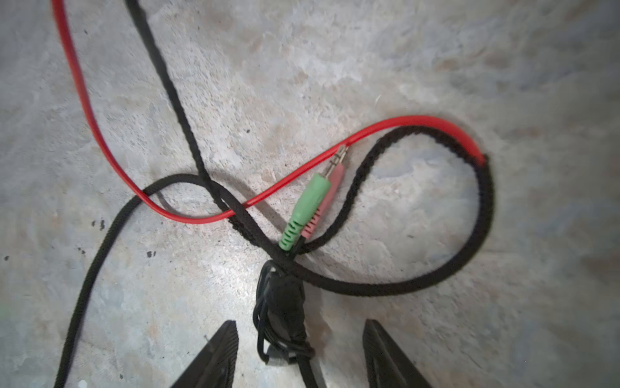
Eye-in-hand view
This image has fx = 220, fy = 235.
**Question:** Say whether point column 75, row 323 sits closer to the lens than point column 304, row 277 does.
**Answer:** no

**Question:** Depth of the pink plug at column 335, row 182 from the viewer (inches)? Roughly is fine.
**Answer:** Maybe 4 inches.

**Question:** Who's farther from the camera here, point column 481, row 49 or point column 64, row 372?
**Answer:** The more distant is point column 64, row 372.

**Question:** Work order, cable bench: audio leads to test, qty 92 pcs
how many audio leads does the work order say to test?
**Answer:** 92 pcs

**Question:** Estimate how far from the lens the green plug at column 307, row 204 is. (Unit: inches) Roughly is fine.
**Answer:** That's 4 inches.

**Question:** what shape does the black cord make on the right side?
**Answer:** A rounded loop

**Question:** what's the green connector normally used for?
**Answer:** Connecting audio devices

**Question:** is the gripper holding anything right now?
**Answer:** No, the gripper doesn't appear to be holding anything.

